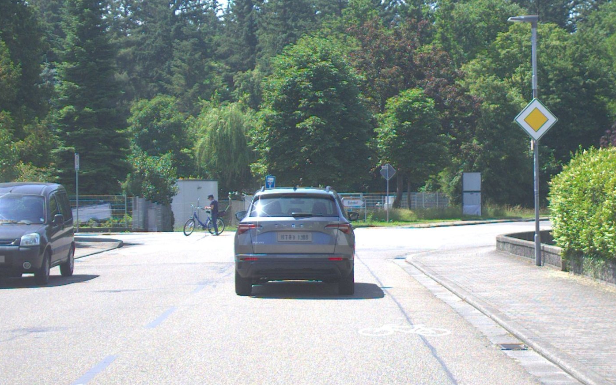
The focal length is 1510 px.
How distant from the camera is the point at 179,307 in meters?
20.1

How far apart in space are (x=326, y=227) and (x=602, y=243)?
4590 millimetres

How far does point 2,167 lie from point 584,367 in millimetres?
23608

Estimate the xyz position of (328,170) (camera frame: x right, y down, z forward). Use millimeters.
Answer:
(1028, -1092, 75281)

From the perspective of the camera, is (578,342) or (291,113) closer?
(578,342)

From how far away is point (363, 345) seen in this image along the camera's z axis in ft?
49.7

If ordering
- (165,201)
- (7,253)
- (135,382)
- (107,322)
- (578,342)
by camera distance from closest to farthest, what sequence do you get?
(135,382), (578,342), (107,322), (7,253), (165,201)

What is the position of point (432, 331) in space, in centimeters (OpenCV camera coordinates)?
(137, 152, 1666)

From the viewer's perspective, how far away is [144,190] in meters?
69.5

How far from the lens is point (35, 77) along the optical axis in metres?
51.4

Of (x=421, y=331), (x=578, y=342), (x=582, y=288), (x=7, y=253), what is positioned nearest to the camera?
(x=578, y=342)

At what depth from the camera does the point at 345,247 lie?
70.2ft

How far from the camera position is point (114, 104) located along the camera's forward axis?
2846 inches

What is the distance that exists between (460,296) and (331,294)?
194cm

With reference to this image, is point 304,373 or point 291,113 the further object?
point 291,113

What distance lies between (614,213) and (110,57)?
5330 centimetres

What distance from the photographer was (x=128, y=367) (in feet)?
43.0

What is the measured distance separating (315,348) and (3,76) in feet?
108

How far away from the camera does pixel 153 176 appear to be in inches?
2766

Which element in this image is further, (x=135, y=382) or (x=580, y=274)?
(x=580, y=274)

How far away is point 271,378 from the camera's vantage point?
1243cm

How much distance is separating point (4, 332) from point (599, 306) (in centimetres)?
735

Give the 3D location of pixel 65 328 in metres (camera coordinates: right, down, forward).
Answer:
(-2.78, 1.55, 17.39)
